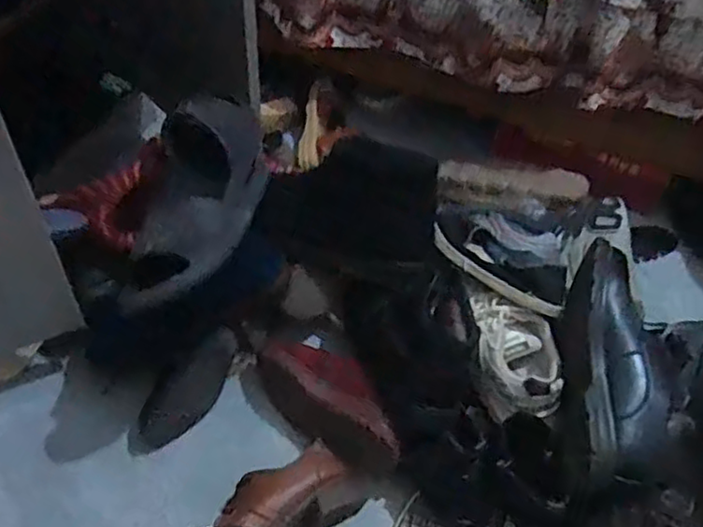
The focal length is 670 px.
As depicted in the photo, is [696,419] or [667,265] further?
[667,265]

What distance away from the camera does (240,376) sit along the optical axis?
907mm

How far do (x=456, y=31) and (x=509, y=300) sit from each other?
0.464 m

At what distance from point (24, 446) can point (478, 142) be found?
0.874 meters

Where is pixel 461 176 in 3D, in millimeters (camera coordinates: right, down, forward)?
(180, -144, 1101)

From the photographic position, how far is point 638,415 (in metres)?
0.701

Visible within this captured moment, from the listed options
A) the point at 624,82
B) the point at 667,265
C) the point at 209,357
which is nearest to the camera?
the point at 209,357

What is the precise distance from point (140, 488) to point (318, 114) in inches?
28.72

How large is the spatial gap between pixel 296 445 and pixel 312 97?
0.656 metres

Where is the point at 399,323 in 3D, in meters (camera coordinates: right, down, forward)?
(0.056, 0.070, 0.781)

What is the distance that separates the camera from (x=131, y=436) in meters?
0.847

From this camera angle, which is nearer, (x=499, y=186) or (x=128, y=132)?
(x=499, y=186)

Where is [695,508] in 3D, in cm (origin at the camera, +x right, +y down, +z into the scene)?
(37.2, 26.5, 72.4)

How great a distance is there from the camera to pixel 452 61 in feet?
3.556

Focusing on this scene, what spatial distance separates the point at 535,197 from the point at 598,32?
256 mm

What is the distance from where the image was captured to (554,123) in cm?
108.0

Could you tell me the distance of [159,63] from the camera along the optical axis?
121.9 centimetres

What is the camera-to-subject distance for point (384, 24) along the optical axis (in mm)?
1094

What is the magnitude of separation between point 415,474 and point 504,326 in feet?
0.667

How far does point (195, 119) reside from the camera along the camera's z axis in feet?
2.555

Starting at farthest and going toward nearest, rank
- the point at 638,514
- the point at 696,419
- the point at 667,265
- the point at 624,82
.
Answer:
the point at 667,265
the point at 624,82
the point at 696,419
the point at 638,514

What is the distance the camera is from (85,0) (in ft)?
3.661

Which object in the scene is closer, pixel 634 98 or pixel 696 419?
pixel 696 419
